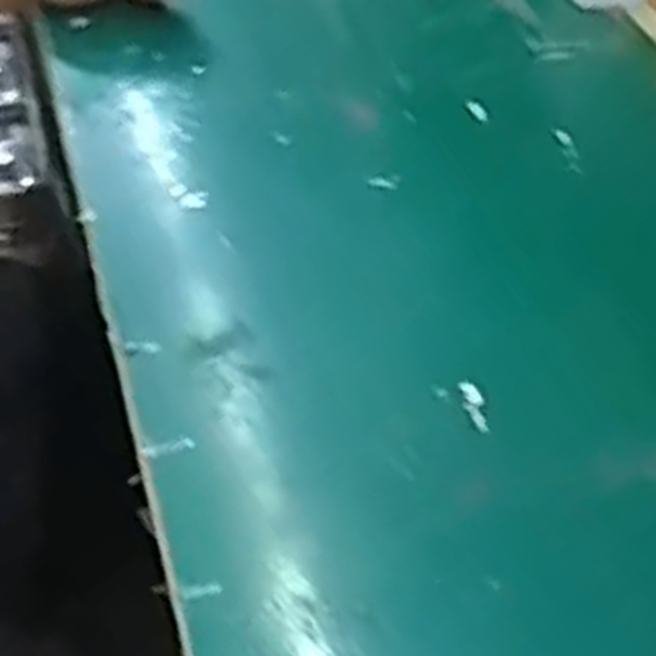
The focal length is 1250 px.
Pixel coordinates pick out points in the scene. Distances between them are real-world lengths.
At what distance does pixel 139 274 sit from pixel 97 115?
0.165m

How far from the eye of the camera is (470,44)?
2.832 ft

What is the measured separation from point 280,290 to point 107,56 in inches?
10.62

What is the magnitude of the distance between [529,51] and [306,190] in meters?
0.219

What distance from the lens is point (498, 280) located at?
26.53 inches

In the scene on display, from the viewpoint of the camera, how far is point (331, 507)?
0.551m

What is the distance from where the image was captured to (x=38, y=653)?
3.906 feet

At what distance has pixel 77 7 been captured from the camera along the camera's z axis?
88.3cm

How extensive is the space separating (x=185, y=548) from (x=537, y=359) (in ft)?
0.685

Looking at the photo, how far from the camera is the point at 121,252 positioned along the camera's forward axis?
0.683 m

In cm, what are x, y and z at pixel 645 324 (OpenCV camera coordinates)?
(16.0, -0.1, 64.7)

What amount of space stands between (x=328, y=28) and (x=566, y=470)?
1.407ft

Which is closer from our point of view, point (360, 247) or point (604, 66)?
point (360, 247)

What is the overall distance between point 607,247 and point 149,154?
27.1cm

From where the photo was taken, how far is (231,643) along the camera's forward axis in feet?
1.606

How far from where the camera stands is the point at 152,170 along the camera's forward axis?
2.441 feet

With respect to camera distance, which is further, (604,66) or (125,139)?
(604,66)

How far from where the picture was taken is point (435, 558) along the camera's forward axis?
53.4 cm

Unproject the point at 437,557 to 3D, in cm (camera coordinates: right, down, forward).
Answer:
(4.7, 9.9, 53.6)

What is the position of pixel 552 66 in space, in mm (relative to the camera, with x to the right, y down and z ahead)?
(145, -169, 849)
